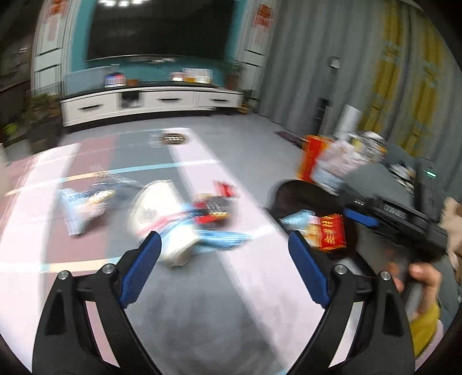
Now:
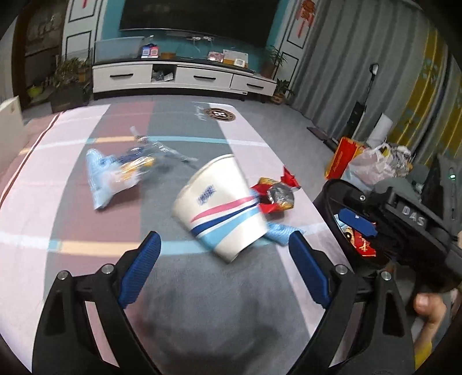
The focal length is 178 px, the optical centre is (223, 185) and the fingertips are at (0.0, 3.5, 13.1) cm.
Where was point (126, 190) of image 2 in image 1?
[95, 219]
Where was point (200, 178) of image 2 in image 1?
[141, 202]
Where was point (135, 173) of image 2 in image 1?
[100, 204]
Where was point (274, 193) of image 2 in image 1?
[209, 205]
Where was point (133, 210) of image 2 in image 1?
[101, 234]
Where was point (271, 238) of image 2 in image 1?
[213, 244]
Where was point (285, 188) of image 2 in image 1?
[220, 199]
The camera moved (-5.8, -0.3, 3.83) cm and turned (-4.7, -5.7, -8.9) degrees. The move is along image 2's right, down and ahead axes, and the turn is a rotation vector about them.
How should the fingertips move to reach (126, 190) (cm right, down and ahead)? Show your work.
Match in image 1: (95, 219)
Lens distortion: too large to triangulate
Depth by eye ≈ 20.4 cm
Right of the camera ≈ -12.5 cm
Down from the camera ≈ 0.7 cm
Offset = (right, down, depth) − fingertips = (-12.5, 0.7, 20.4) − (0.0, 3.5, 13.1) = (-12.5, -2.8, 7.3) cm
If I closed now, would that point be between the fingertips? no
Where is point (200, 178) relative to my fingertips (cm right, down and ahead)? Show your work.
Match in image 1: (141, 202)
Lens distortion: too large to triangulate
Depth by eye ≈ 17.0 cm
Right of the camera = (x − centre x) × depth / focal length = (200 − 223) × 17.0 / 178 = -2.2 cm
Down from the camera = (y − centre y) × depth / focal length = (178 − 185) × 17.0 / 178 = -0.7 cm
Offset = (right, down, depth) − fingertips = (-2.2, -0.7, 17.0) − (0.0, 3.5, 13.1) = (-2.2, -4.2, 3.9) cm
If I closed now, would that point be between the fingertips? no
